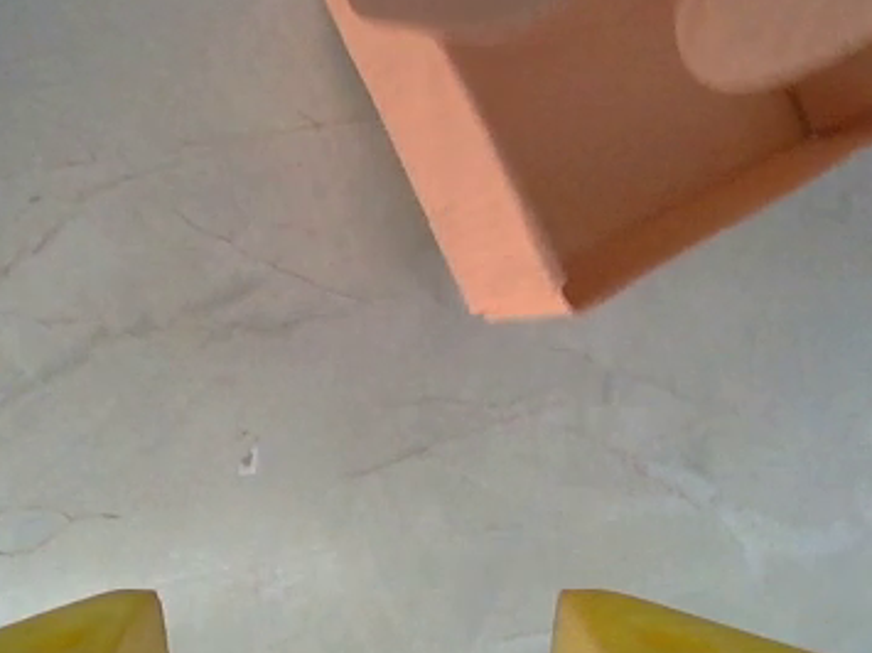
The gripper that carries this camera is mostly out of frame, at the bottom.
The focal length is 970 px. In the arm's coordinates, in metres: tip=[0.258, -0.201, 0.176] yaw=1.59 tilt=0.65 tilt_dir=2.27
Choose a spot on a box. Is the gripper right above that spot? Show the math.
Box: pixel (612, 131)
Going straight down, the gripper lands at: (16, 390)
Gap right in the image ≈ 0.174 m
Gap up in the image ≈ 0.066 m
Image right, in the arm's axes = (cos(yaw), sin(yaw)) = (cos(1.59), sin(1.59)) = (-0.019, 1.000)
Image up, in the arm's axes = (-sin(yaw), cos(yaw)) = (-1.000, -0.019)
Move = gap right × image right + gap up × image up = 0.174 × (-0.019, 1.000) + 0.066 × (-1.000, -0.019) = (-0.069, 0.173) m
Target = tip + move = (0.258, -0.201) + (-0.069, 0.173) = (0.189, -0.028) m
Distance to move = √((-0.069)² + 0.173²) = 0.186 m
Lined up (within 0.02 m)? 0.186 ≥ 0.02, so no
